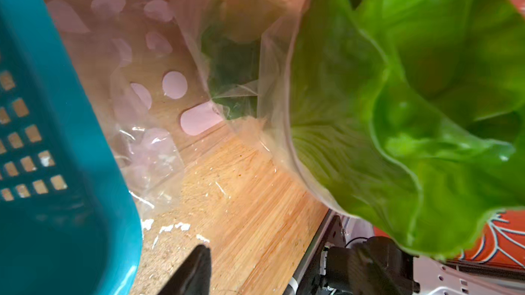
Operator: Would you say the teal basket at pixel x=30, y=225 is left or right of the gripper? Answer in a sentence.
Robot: In the photo, the teal basket at pixel x=30, y=225 is found to the left of the gripper.
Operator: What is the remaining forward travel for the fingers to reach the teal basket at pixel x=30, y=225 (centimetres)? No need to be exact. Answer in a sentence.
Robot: Only counting the approach direction, the teal basket at pixel x=30, y=225 is forward of the fingertip plane by 2 cm.
